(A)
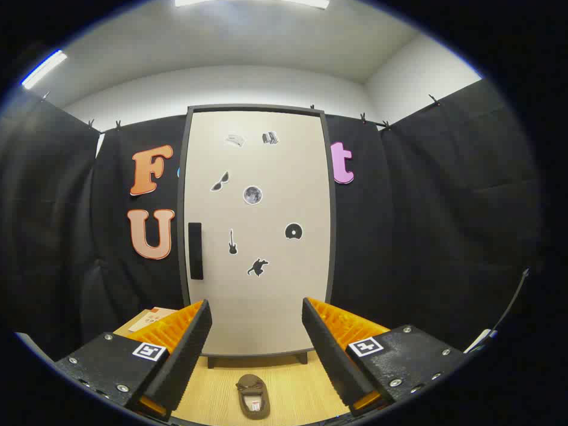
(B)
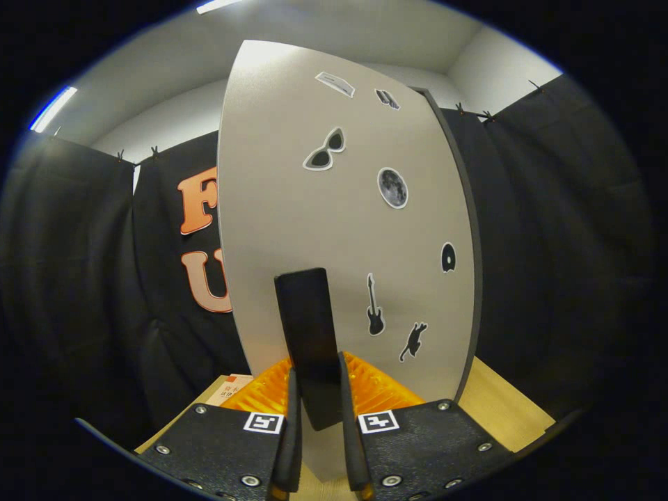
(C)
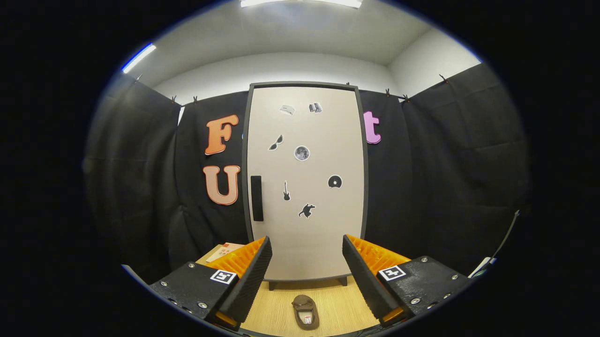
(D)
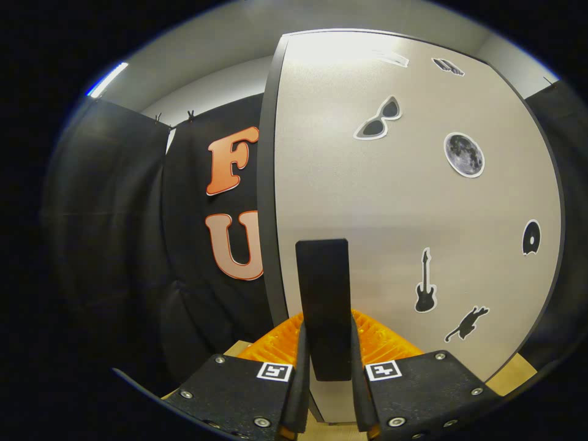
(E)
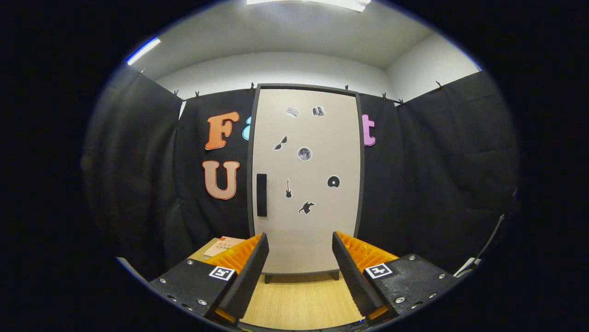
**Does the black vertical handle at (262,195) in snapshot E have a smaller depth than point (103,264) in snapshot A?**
Yes.

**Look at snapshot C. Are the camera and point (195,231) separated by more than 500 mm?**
Yes.

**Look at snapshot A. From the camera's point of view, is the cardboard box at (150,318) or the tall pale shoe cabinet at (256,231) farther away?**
The cardboard box.

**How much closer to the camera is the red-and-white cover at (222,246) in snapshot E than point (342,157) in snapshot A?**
408 mm.

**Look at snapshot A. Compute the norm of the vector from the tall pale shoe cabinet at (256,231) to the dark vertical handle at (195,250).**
140 mm.

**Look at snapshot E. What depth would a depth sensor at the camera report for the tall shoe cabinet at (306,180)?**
447 mm.

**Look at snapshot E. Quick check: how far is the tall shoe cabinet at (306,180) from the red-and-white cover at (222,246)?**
619 mm.

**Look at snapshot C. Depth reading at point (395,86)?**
1097 mm.

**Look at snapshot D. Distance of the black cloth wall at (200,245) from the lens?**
818 mm.

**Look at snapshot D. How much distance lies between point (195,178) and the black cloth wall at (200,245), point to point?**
341 mm.

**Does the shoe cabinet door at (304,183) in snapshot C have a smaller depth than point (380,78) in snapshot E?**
Yes.

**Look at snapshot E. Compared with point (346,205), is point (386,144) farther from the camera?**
Yes.

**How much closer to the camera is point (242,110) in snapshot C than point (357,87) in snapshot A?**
412 mm.

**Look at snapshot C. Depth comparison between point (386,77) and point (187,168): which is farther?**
Point (386,77).

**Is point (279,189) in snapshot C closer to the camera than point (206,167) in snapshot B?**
Yes.

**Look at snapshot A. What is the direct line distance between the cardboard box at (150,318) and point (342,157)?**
1287 mm.

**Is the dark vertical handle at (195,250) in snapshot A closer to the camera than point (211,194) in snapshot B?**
Yes.

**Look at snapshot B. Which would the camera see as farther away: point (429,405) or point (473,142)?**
Point (473,142).

